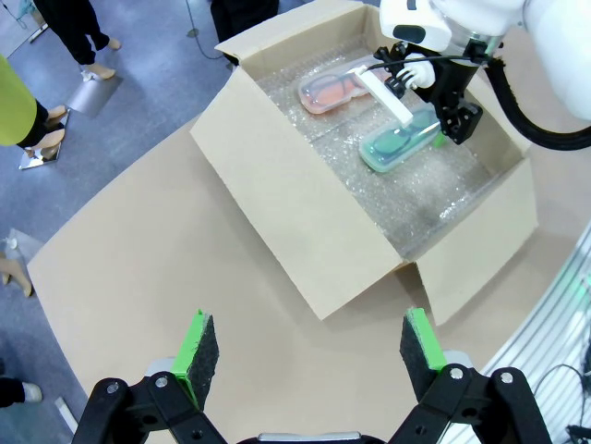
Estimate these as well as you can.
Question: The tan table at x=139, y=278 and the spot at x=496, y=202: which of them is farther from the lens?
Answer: the tan table at x=139, y=278

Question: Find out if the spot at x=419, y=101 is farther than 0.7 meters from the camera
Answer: no

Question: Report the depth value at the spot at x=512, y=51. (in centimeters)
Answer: about 57 centimeters

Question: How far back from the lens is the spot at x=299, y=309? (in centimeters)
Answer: about 44 centimeters

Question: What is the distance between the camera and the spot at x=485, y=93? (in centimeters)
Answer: about 45 centimeters

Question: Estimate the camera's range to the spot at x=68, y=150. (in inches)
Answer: about 59 inches

